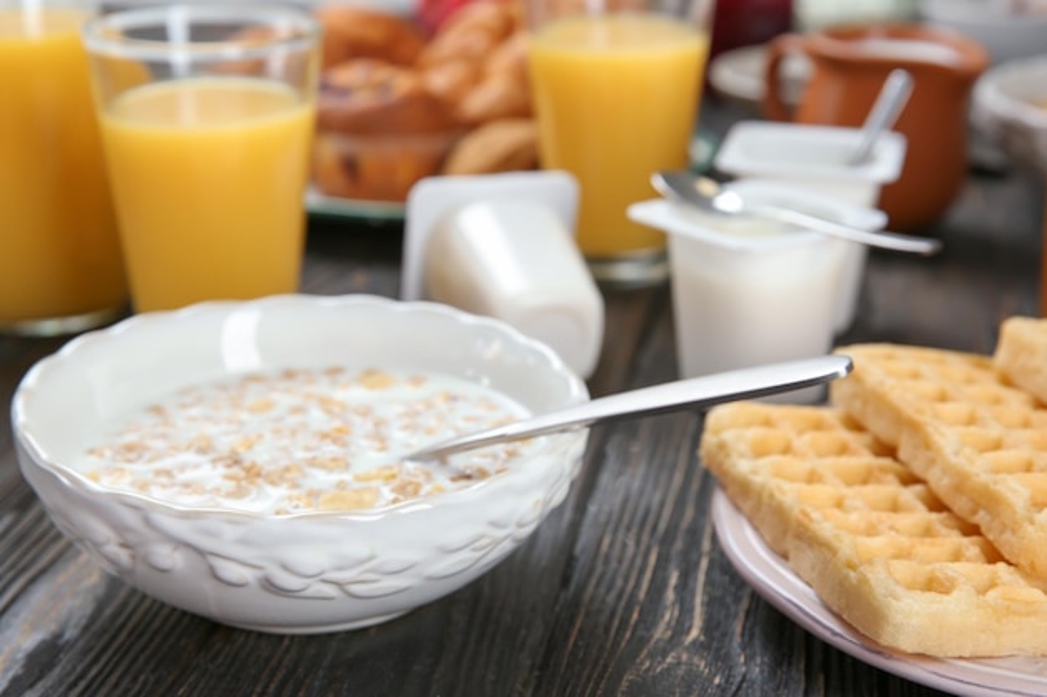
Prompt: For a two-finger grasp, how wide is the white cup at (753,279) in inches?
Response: 3.3 in

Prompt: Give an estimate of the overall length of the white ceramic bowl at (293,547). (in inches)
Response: 6.4 in

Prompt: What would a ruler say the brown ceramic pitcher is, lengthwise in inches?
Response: 3.9 in

